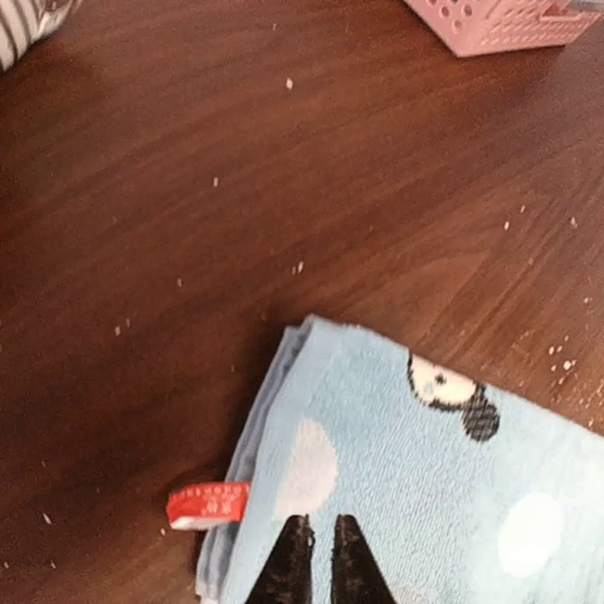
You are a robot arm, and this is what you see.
- Between the towel at pixel (483, 497) and the image centre, which has the smaller pixel x-coordinate, the centre or the object?
= the centre
- Would the right arm have the shorter reach to the towel at pixel (483, 497), if arms stood at the photo's left and right edges?
= yes
